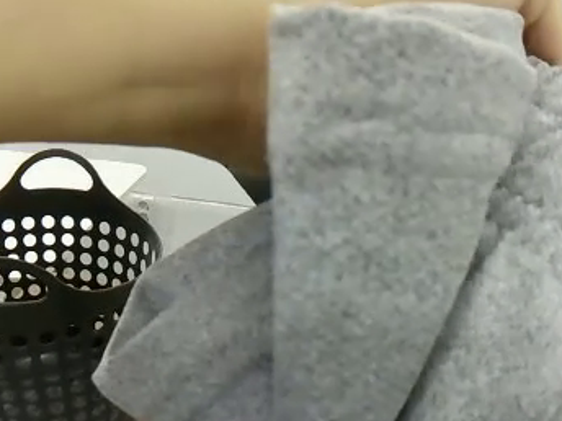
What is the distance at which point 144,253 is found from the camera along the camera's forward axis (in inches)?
22.73

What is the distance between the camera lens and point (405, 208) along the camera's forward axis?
0.077 meters

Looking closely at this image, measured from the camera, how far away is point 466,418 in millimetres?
78

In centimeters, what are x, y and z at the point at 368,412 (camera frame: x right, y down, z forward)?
(1.3, 2.9, 8.0)

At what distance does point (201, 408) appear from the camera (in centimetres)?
9.1

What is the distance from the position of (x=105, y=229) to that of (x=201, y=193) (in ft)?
3.779

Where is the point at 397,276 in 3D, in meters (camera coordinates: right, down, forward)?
(0.016, 0.009, 0.078)

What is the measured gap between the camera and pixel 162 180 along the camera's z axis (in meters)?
1.774

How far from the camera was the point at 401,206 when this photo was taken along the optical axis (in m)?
0.077

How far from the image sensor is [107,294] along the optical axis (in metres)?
0.455

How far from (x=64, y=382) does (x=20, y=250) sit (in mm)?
206

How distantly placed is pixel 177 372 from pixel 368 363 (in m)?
0.031

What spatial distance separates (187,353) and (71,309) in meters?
0.380

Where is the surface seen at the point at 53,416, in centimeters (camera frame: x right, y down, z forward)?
(-20.2, 18.5, 47.9)

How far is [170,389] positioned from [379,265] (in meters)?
0.040

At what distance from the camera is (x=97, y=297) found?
0.449 m

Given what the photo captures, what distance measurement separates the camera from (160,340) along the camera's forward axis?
0.298ft
